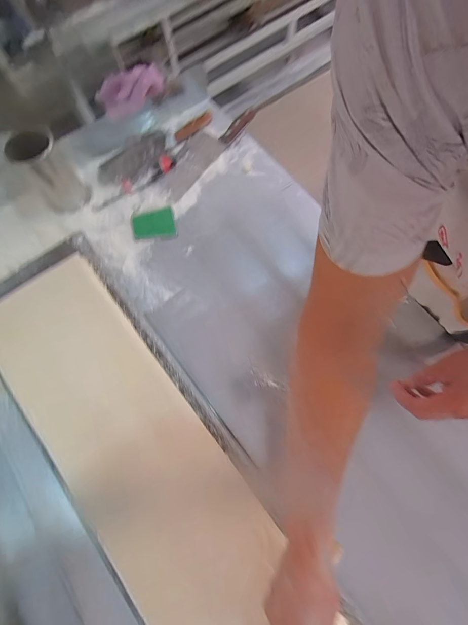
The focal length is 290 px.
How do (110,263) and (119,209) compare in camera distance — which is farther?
(119,209)

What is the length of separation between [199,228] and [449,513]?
2.338 ft

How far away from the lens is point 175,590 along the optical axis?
44.8cm

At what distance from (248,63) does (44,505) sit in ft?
7.955

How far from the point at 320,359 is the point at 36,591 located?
61.5cm

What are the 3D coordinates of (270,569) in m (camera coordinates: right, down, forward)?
(0.054, 0.381, 0.434)

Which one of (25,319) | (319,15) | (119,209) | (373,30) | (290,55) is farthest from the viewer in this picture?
(290,55)

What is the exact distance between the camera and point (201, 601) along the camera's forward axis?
0.437 meters

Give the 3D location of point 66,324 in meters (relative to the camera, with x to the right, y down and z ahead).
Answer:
(-0.304, 0.022, 0.530)

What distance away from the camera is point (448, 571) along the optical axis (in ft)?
1.544

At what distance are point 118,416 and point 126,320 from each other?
0.173 meters

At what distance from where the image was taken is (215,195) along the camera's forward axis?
2.286 ft

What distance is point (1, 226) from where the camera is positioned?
622 mm

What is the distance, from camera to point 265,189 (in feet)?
2.290

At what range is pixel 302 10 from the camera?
194.7 centimetres

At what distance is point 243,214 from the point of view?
68.0 centimetres

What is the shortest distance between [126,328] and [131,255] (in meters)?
0.178

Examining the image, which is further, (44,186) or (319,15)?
(319,15)

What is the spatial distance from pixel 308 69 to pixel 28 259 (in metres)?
2.534

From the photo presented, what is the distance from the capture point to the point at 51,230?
2.062 ft

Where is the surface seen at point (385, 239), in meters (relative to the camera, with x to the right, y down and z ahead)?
(0.111, -0.053, 0.214)

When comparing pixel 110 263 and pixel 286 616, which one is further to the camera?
pixel 110 263

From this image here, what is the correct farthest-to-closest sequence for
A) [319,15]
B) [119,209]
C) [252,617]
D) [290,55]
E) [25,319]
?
1. [290,55]
2. [319,15]
3. [119,209]
4. [25,319]
5. [252,617]
